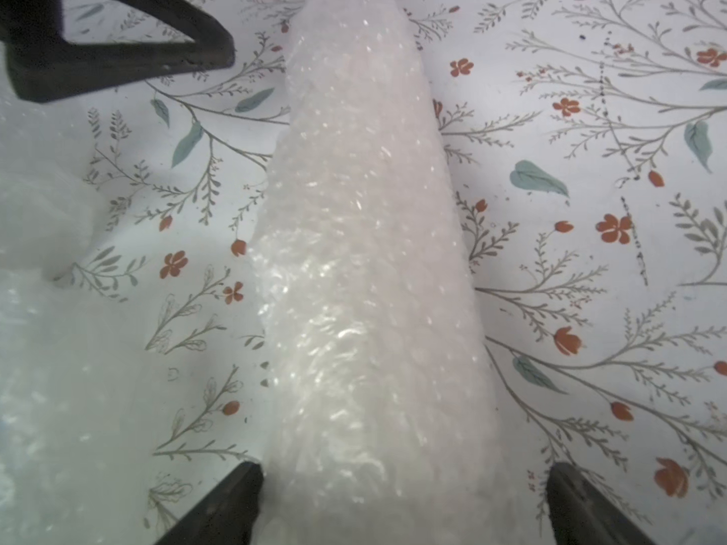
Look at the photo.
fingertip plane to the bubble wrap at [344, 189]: 0.059 m
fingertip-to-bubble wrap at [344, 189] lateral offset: 0.023 m left
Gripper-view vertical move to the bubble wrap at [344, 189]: up
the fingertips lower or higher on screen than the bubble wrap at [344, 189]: lower
